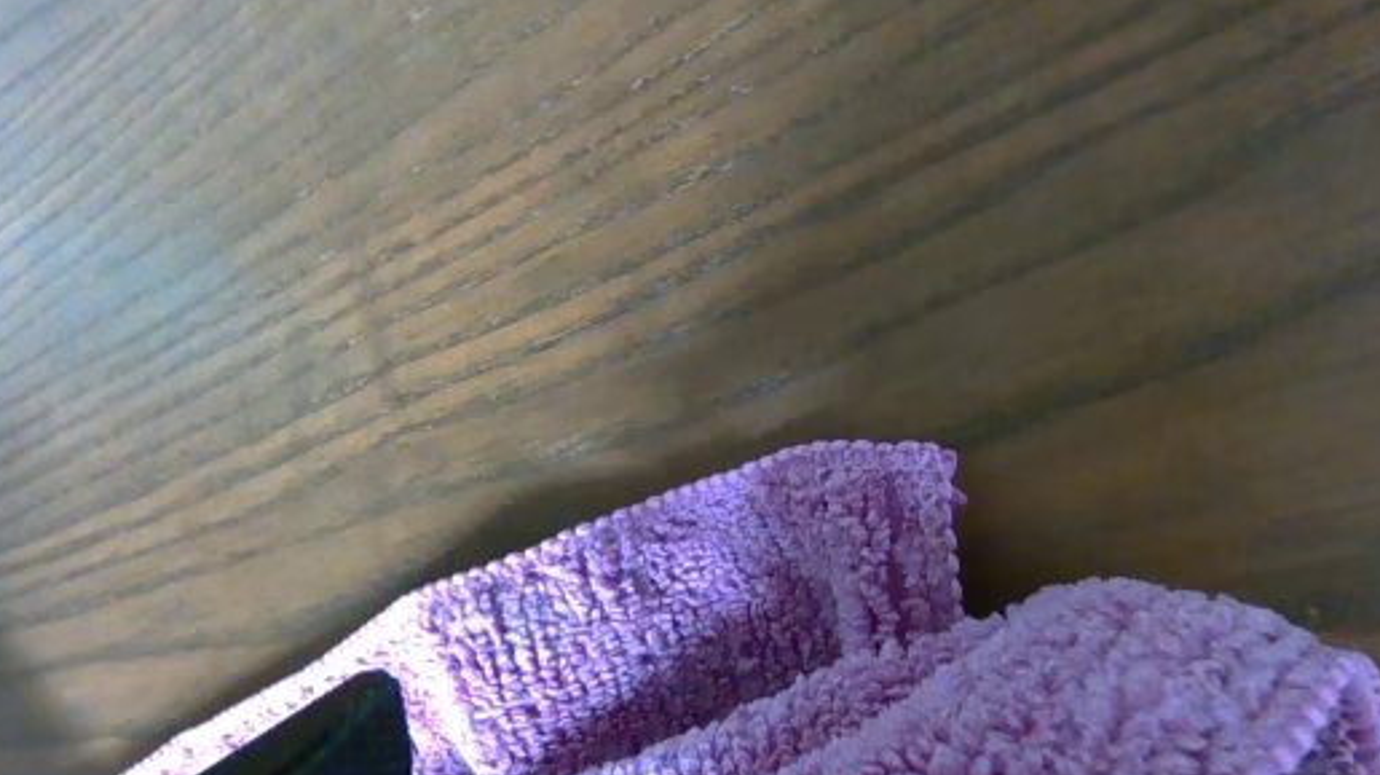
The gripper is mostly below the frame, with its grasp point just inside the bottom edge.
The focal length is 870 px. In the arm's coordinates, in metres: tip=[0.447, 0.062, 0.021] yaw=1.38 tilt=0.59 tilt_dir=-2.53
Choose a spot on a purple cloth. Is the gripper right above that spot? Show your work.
Purple cloth: at (724, 722)
Going straight down, the gripper lands at: (751, 704)
Offset right in the image ≈ -0.004 m
Offset up in the image ≈ -0.004 m
Image right, in the arm's axes = (cos(yaw), sin(yaw)) = (cos(1.38), sin(1.38)) = (0.190, 0.982)
Image up, in the arm's axes = (-sin(yaw), cos(yaw)) = (-0.982, 0.190)
Move = offset right * image right + offset up * image up = -0.004 * (0.190, 0.982) + (-0.004) * (-0.982, 0.190) = (0.003, -0.005) m
New position = tip + move = (0.447, 0.062) + (0.003, -0.005) = (0.450, 0.057) m
Distance to move = sqrt(0.003^2 + (-0.005)^2) = 0.006 m
Lined up (within 0.02 m)? 0.006 < 0.02, so yes
